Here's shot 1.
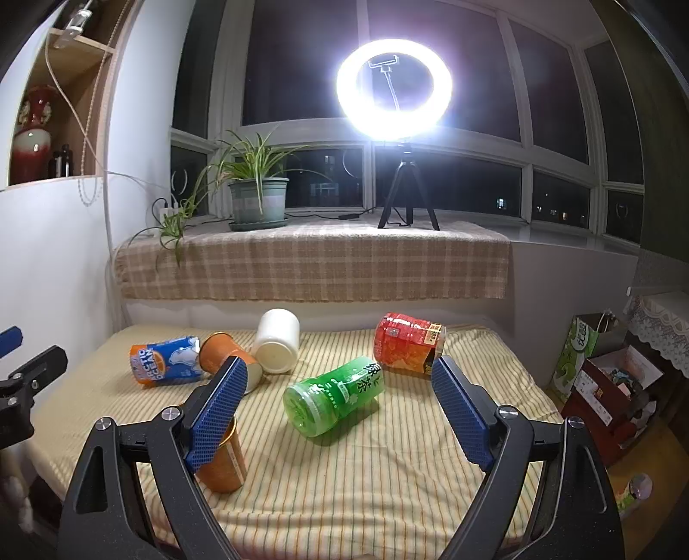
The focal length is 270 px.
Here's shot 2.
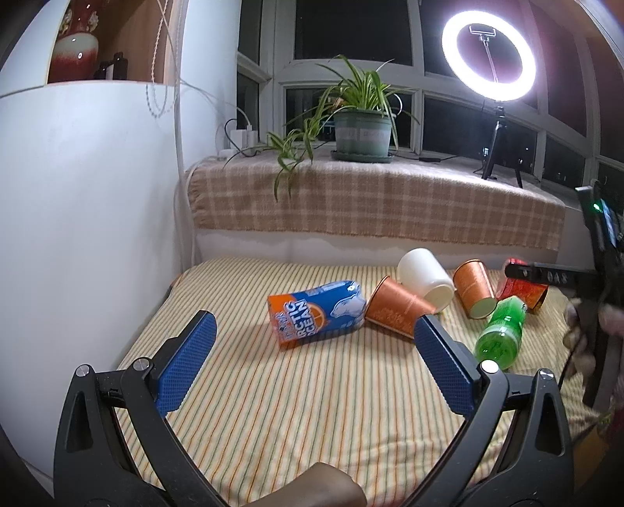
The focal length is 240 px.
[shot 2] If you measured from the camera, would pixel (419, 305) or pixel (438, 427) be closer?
pixel (438, 427)
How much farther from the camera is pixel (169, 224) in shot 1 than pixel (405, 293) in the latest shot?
15.8 centimetres
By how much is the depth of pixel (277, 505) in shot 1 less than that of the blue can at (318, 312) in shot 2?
10.3 centimetres
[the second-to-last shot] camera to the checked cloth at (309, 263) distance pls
~48.4 centimetres
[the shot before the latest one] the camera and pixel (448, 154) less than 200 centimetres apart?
yes
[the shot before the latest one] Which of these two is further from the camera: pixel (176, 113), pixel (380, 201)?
pixel (380, 201)
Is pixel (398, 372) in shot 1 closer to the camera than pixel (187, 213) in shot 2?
yes
